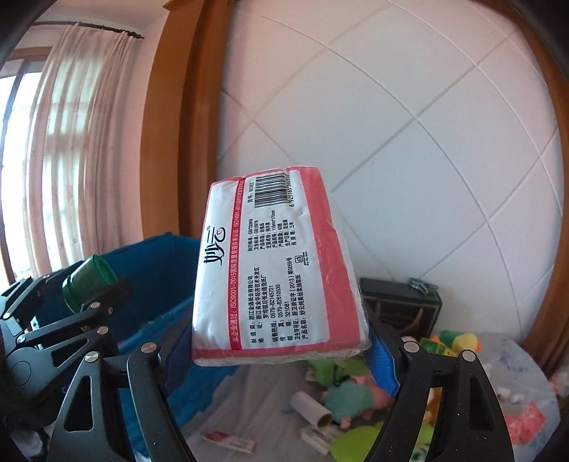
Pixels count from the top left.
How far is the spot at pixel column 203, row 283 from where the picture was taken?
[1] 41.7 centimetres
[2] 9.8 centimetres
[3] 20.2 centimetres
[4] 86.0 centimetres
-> [2] 9.8 centimetres
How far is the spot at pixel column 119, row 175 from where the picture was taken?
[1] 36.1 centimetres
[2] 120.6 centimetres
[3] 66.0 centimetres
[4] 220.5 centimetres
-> [2] 120.6 centimetres
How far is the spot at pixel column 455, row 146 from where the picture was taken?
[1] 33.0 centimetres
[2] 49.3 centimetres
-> [2] 49.3 centimetres
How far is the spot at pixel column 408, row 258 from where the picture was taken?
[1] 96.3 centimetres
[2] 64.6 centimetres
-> [2] 64.6 centimetres
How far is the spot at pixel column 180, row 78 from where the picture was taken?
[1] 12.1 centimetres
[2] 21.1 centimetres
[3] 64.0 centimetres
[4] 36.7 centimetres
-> [3] 64.0 centimetres
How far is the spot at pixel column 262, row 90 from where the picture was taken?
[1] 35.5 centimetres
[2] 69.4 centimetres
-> [2] 69.4 centimetres
